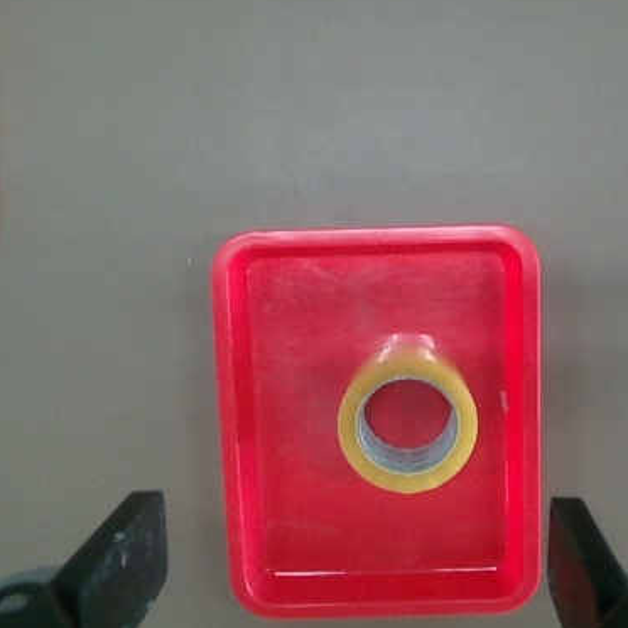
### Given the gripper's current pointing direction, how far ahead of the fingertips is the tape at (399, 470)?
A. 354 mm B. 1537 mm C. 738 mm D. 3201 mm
A

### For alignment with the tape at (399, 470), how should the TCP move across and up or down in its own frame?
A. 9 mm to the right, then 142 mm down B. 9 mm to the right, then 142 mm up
A

